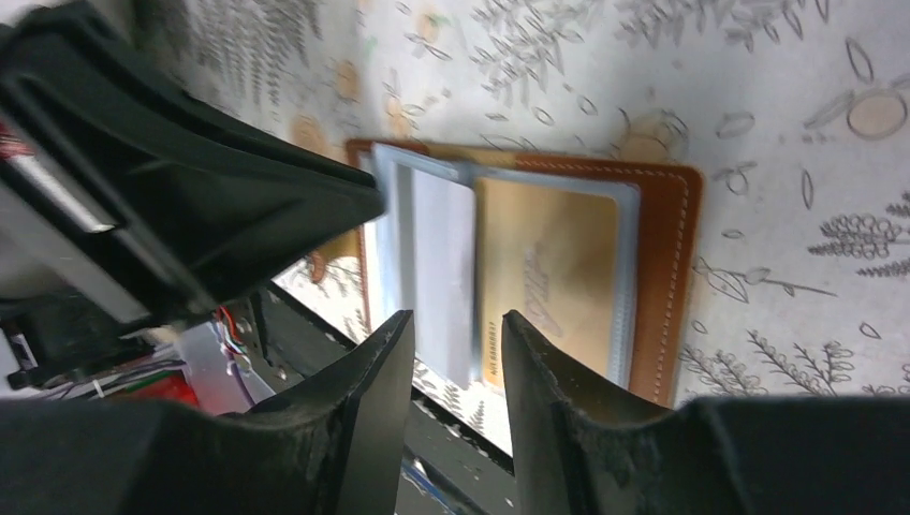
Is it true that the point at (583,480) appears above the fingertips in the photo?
no
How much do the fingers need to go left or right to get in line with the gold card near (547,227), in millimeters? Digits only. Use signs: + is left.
-31
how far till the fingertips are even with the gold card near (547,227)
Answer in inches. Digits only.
1.2
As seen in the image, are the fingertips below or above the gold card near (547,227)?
below
